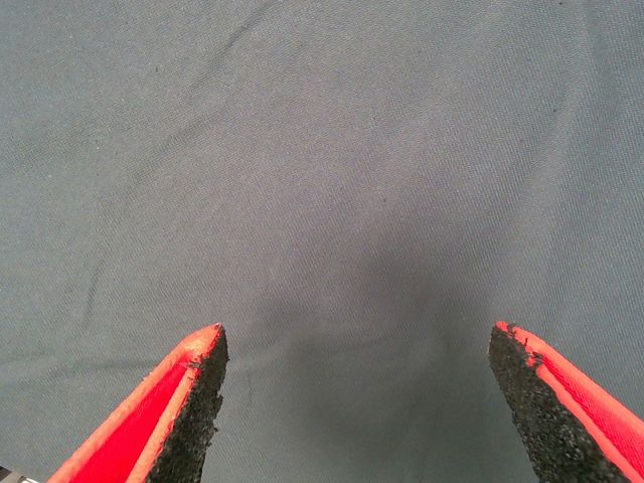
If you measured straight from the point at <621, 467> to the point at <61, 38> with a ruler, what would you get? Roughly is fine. 20 centimetres
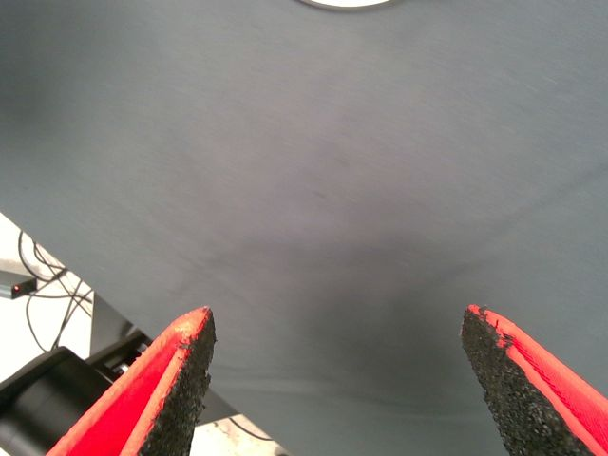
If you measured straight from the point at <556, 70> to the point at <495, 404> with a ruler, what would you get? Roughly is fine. 18 centimetres
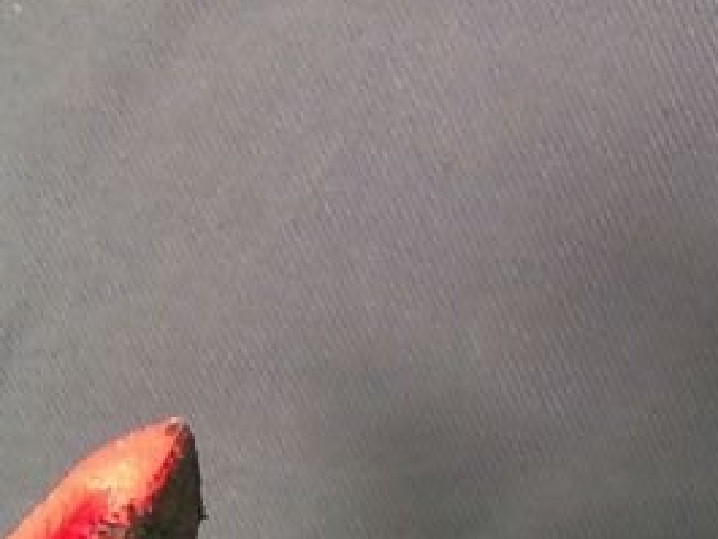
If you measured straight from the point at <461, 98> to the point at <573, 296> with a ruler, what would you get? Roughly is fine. 3 centimetres
